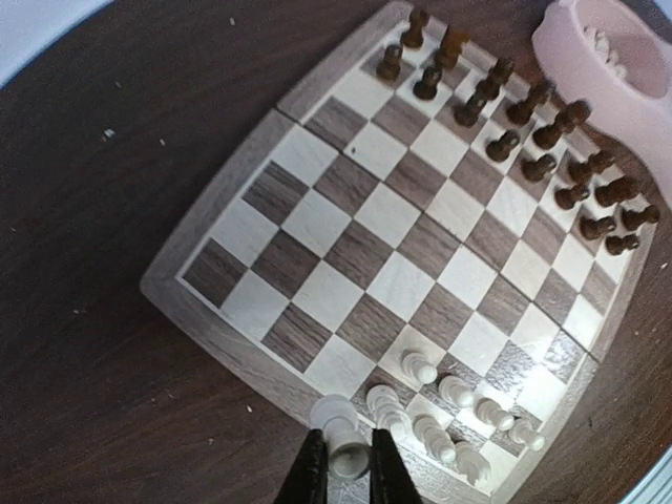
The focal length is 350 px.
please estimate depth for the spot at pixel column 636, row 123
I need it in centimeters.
22.6 centimetres
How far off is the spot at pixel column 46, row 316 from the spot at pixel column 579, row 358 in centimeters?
40.1 centimetres
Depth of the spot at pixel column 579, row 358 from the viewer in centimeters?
20.4 centimetres
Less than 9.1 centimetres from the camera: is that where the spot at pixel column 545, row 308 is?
nope
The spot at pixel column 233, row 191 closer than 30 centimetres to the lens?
yep
